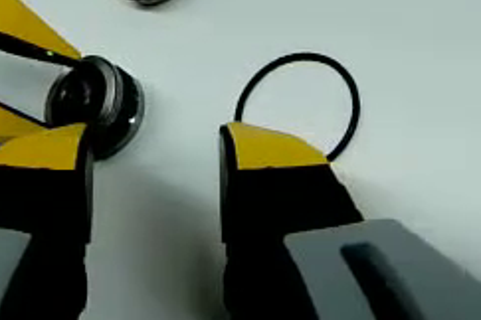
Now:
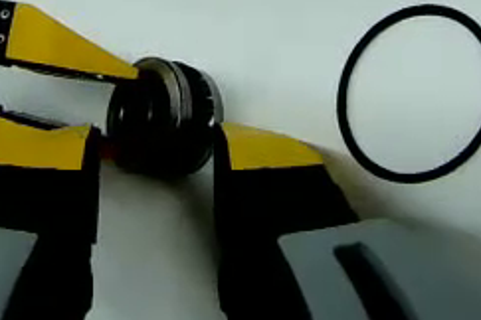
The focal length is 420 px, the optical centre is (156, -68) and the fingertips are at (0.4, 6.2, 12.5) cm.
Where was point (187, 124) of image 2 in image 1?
[118, 112]
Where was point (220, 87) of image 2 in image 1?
[146, 93]
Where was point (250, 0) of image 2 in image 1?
[182, 29]
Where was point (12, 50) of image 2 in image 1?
out of view
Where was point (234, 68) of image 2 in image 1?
[158, 81]
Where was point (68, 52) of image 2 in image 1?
[30, 31]
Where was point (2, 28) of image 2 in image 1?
out of view
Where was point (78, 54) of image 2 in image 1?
[39, 34]
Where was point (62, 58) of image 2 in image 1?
[25, 34]
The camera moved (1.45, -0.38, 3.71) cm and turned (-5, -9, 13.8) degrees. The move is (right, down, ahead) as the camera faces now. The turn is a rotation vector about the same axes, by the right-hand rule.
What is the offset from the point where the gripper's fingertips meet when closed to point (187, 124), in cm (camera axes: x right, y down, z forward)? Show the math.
In image 1: (118, 112)
Lens distortion: noticeable, but triangulation still works here
With the camera's turn undone = (118, 112) rotated by (5, 9, -13.8) degrees = (222, 67)
Shift in y = 67 − 124 = -57 px
Pixels from centre = 67 − (-68) = 135 px
Depth = (focal length × move down − pixels from centre × move ahead) / shift = (420 × (-0.38) − 135 × 3.71) / (-57) = (-159.6 − 500.85) / (-57) = -660.45 / (-57) = 11.6 cm
Right of the camera ≈ 0.9 cm
Down from the camera ≈ 5.8 cm
From the fingertips = (right, down, depth) − fingertips = (0.9, 5.8, 11.6) − (0.4, 6.2, 12.5) = (0.5, -0.4, -0.9) cm
Between the fingers? yes
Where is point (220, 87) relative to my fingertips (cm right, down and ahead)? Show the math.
In image 1: (146, 93)
Lens distortion: small
With the camera's turn undone = (146, 93) rotated by (5, 9, -13.8) degrees = (245, 45)
Shift in y = 45 − 87 = -42 px
Pixels from centre = 45 − (-68) = 113 px
Depth = (focal length × move down − pixels from centre × move ahead) / shift = (420 × (-0.38) − 113 × 3.71) / (-42) = (-159.6 − 419.23) / (-42) = -578.83 / (-42) = 13.8 cm
Right of the camera ≈ 2.2 cm
Down from the camera ≈ 5.4 cm
From the fingertips = (right, down, depth) − fingertips = (2.2, 5.4, 13.8) − (0.4, 6.2, 12.5) = (1.8, -0.8, 1.3) cm
Between the fingers? maybe
